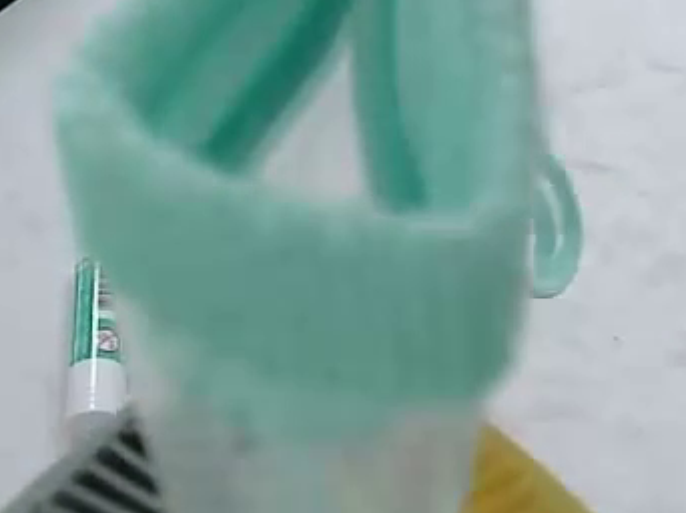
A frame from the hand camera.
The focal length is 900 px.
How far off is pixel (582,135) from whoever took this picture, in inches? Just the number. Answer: 13.9
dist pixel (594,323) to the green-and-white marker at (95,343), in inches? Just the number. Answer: 6.8
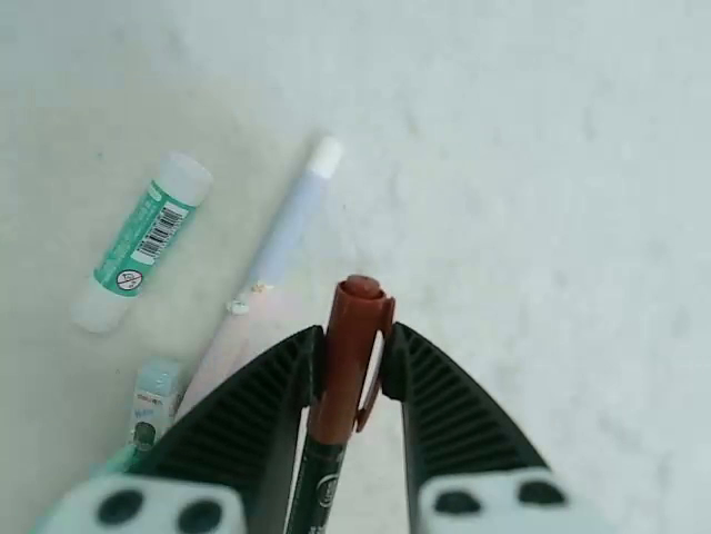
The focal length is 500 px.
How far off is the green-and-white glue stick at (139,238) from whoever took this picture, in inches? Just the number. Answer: 7.5
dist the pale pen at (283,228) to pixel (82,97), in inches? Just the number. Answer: 3.6
